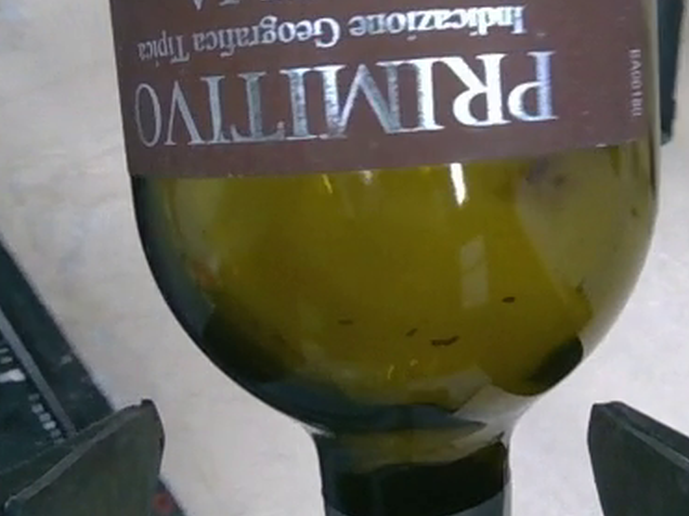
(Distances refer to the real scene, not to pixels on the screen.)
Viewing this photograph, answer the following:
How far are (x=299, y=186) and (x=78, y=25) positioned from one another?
0.359m

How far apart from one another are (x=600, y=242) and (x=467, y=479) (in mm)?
37

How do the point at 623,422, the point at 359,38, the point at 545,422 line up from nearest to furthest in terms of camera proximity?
the point at 359,38, the point at 623,422, the point at 545,422

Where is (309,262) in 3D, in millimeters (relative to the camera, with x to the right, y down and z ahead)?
(-4, 0, 89)

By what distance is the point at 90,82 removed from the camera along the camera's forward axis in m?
0.399

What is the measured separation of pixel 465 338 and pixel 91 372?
0.322 m

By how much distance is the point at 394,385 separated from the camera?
0.093 meters

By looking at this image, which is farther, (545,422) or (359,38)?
(545,422)

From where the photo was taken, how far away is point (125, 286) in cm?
38.6

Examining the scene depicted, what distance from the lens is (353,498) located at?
0.110 m

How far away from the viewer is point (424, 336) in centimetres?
9.0

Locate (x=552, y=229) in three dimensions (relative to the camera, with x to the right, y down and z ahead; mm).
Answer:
(23, -3, 89)

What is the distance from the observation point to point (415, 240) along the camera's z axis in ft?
0.283

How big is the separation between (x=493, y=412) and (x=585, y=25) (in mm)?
48

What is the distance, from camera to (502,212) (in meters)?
0.087

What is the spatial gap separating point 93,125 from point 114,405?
0.135 metres

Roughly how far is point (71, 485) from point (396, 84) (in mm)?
65

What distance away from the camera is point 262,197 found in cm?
8.8

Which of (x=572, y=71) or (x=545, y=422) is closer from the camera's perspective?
(x=572, y=71)

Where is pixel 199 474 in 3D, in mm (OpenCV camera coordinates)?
(-65, 98, 375)

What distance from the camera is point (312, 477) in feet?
1.225

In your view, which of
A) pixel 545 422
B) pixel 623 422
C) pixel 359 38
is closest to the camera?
pixel 359 38

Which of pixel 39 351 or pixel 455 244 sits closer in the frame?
pixel 455 244
